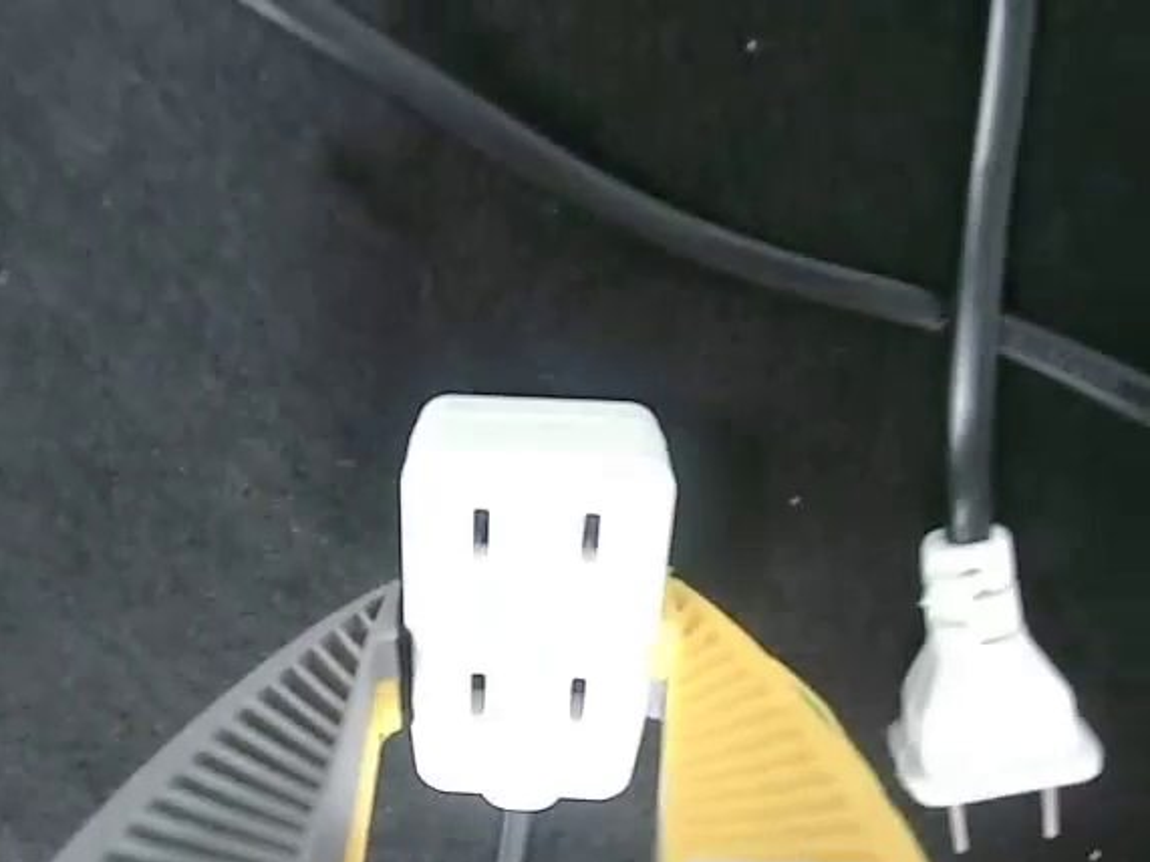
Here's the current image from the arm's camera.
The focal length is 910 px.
The white corded block at (538, 502) measures 2.8 cm across.
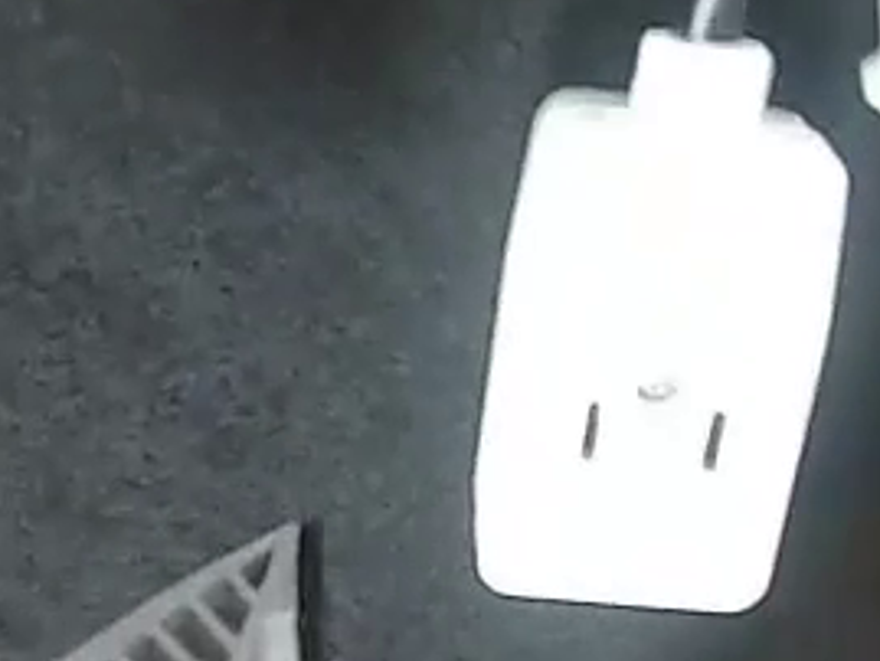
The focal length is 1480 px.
The white connector at (672, 260) measures 3.2 cm across.
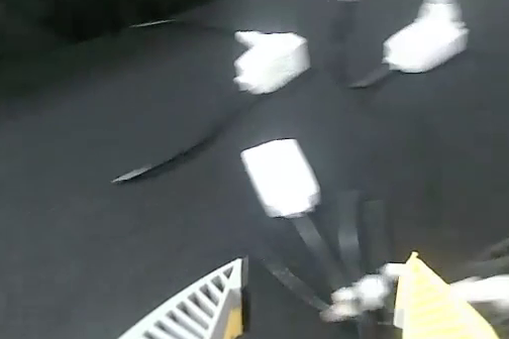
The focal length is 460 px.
The small white connector at (275, 59) measures 6.0 cm across.
